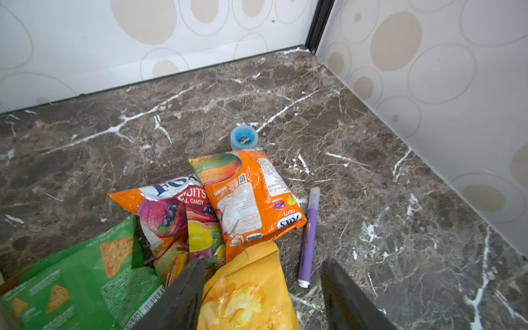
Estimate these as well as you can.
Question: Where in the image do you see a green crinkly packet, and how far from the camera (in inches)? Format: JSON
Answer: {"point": [74, 280], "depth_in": 7.0}

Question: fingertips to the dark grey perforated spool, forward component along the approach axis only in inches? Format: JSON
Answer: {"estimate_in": null}

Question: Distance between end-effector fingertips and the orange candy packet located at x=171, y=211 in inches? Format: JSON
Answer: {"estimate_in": 6.2}

